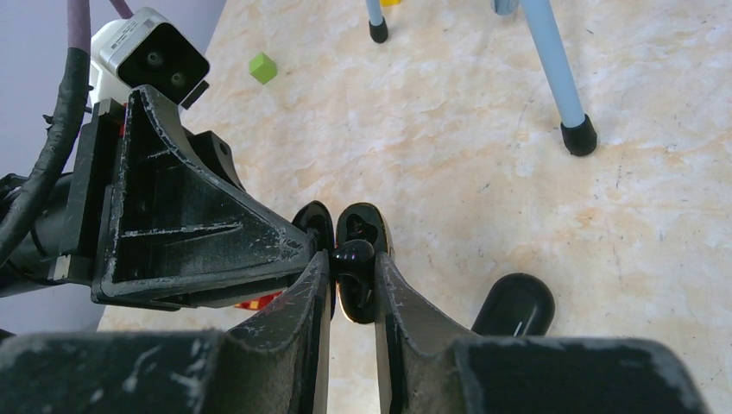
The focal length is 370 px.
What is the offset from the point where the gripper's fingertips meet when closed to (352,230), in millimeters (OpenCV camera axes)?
(-2, -11, 20)

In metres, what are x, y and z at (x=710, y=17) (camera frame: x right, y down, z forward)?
(0.228, -0.127, 0.245)

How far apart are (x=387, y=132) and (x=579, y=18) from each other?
18.2 cm

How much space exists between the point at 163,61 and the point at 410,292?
0.196m

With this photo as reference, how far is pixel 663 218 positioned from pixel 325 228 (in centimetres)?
20.3

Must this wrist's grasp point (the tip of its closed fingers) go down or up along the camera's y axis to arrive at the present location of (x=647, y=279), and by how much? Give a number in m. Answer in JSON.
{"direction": "down", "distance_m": 0.020}

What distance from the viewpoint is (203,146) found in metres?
0.216

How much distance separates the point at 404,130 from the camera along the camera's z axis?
0.350 metres

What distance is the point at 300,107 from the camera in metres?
0.447

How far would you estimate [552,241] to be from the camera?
0.815ft

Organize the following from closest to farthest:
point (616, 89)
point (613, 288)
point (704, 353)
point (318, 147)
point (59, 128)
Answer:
1. point (59, 128)
2. point (704, 353)
3. point (613, 288)
4. point (616, 89)
5. point (318, 147)

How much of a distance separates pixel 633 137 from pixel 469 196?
0.373 ft

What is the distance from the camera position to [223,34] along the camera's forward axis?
2.097 feet

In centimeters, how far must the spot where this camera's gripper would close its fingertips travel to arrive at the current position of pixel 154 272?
8.5

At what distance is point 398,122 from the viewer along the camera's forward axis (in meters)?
0.357

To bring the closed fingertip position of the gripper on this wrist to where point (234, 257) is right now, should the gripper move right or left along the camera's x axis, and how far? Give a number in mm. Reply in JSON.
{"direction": "left", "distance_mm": 50}

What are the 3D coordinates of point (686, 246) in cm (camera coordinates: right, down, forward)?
(18.2, 2.1, 21.0)

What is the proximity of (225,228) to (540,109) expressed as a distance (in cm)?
24.8

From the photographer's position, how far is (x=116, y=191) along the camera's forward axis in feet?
0.515

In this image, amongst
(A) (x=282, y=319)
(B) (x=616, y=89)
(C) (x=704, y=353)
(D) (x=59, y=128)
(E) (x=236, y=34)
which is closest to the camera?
(A) (x=282, y=319)

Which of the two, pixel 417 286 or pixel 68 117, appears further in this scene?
pixel 417 286

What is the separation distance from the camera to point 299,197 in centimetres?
39.4

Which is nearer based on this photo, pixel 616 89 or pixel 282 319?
pixel 282 319

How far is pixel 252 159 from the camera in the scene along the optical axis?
1.518 feet

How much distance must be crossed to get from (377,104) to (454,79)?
0.265 ft

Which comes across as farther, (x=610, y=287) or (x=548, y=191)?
(x=548, y=191)

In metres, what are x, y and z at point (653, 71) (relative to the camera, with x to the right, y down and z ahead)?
(0.196, -0.094, 0.251)
